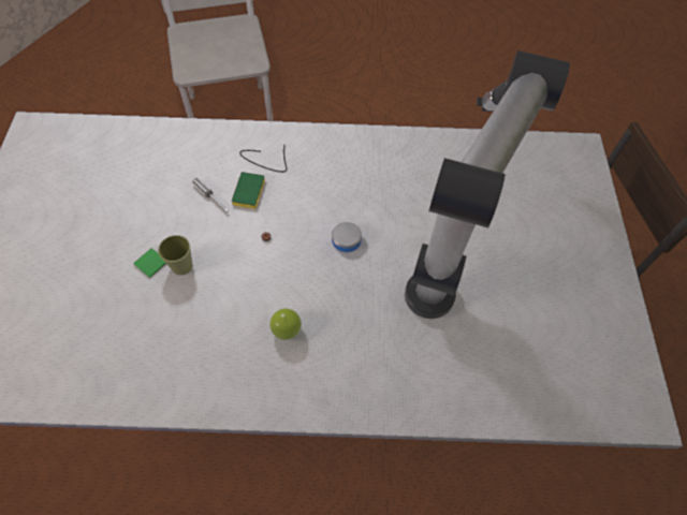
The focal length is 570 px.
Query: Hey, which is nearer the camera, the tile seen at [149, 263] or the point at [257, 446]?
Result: The tile seen at [149, 263]
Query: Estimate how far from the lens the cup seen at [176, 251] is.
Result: Roughly 1.54 m
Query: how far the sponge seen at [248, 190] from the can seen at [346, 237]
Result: Roughly 0.33 m
